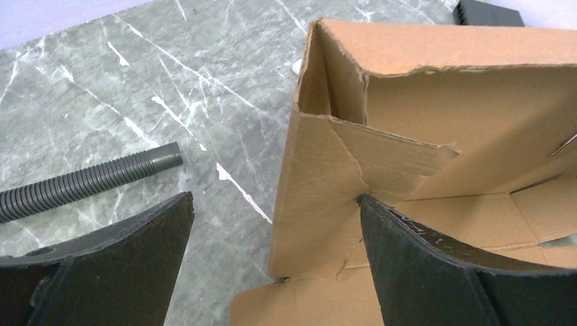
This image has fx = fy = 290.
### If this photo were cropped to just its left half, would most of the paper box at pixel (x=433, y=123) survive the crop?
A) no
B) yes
A)

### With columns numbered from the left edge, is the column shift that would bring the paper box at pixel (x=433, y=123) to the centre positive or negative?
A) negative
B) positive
A)

